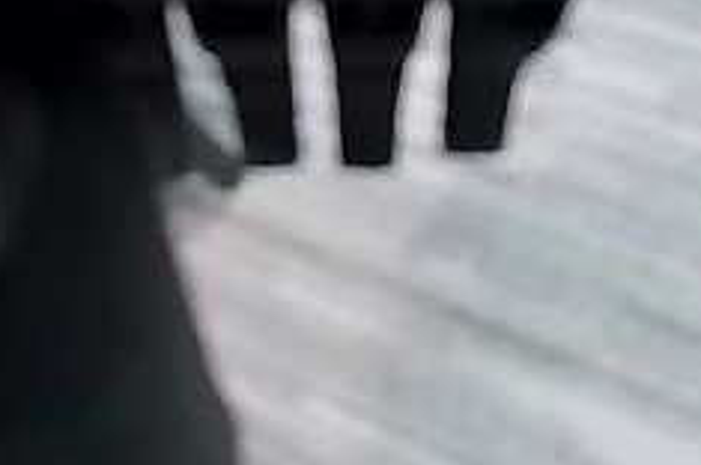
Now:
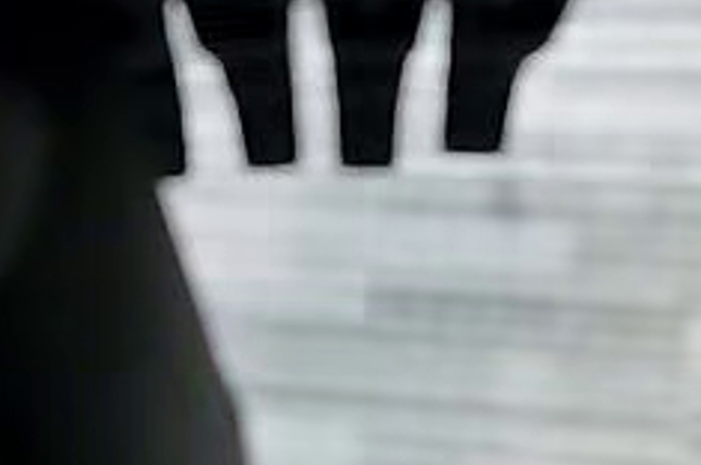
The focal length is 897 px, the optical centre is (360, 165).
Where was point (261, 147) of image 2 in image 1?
on the gripper
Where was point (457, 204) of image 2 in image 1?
out of view
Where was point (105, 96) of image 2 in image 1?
on the gripper
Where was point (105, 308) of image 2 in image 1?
on the gripper
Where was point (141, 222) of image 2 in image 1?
on the gripper
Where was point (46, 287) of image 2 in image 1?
on the gripper
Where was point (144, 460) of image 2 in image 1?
on the gripper
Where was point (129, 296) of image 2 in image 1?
on the gripper
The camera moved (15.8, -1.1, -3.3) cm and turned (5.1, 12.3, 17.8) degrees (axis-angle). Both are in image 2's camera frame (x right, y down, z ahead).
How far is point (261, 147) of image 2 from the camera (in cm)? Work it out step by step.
Same point in image 1: it moves with the camera, so can't triangulate
Estimated depth ≈ 12.6 cm
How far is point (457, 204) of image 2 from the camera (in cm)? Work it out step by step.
Same point in image 1: out of view, so can't triangulate
Estimated depth ≈ 62.2 cm
